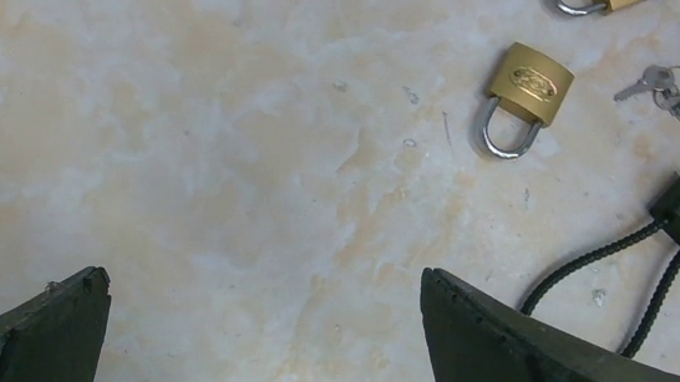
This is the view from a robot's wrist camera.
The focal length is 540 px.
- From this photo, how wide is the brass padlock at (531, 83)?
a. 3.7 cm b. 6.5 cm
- a.
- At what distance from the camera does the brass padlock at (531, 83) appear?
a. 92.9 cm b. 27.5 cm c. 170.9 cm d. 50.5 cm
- b.
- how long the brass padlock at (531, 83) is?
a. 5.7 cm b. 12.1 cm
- a.
